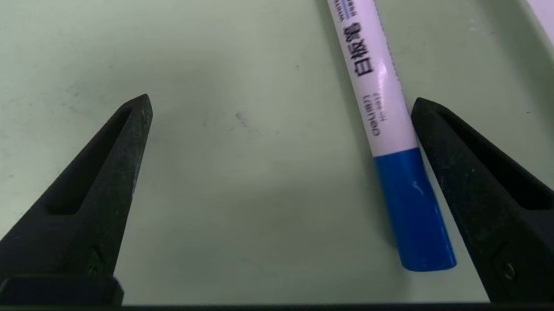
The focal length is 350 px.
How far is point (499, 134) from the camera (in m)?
0.13
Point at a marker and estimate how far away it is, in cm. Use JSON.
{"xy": [423, 243], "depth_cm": 11.4}
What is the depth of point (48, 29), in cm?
15.0
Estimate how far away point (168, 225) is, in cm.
13.3
